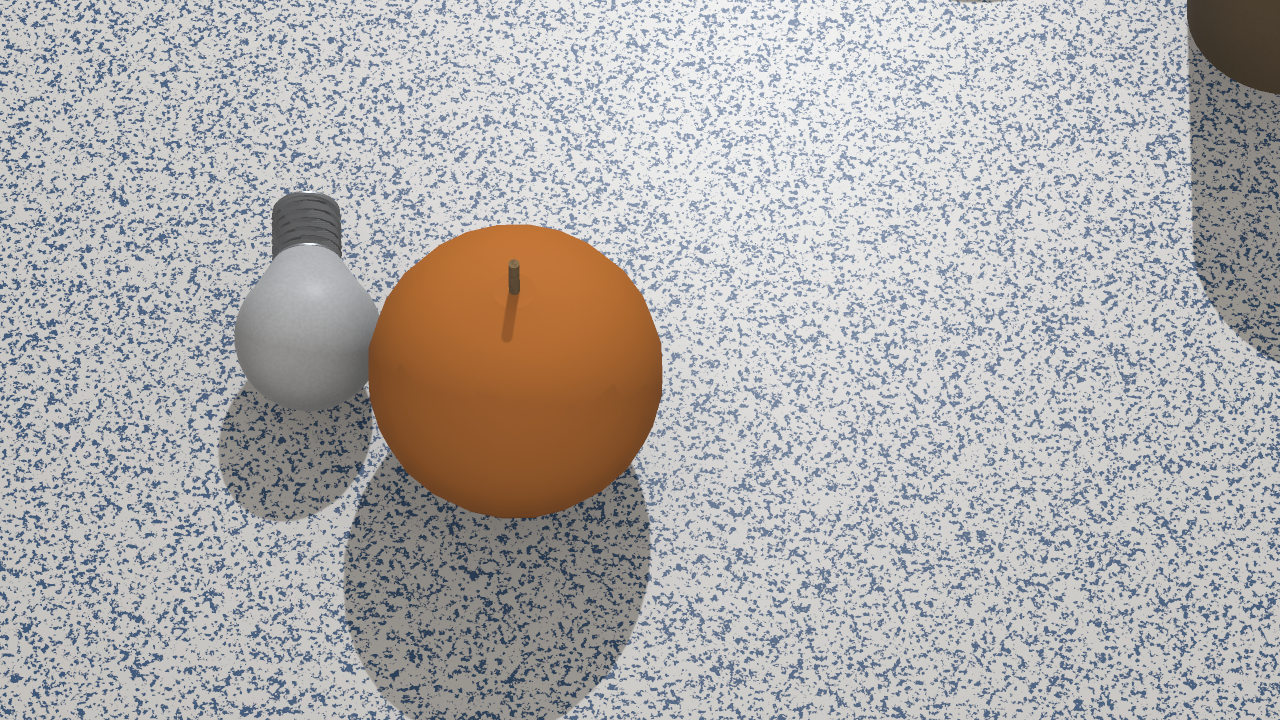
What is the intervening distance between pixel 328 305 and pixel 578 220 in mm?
85

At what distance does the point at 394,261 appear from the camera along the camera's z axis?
1.043 m

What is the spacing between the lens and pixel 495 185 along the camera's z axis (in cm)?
105.8

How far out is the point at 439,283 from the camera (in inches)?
38.04

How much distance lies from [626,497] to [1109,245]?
5.55 inches

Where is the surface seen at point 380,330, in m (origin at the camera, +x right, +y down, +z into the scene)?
(-0.059, -0.007, 0.975)

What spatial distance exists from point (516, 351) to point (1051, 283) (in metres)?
0.157

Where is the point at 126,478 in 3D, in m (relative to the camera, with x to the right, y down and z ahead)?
(-0.121, 0.028, 1.005)

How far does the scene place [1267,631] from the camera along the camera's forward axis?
98.5cm

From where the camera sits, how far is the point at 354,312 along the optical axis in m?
0.997

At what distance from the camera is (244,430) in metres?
1.014

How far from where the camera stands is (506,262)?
96.6cm

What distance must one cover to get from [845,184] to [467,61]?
0.102m

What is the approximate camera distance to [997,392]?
102.3 cm

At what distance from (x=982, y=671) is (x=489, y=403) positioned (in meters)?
0.130

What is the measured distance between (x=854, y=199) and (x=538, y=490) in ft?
0.450

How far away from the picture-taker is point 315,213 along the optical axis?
3.350 ft

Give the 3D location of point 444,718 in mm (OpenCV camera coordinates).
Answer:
(-44, 81, 969)
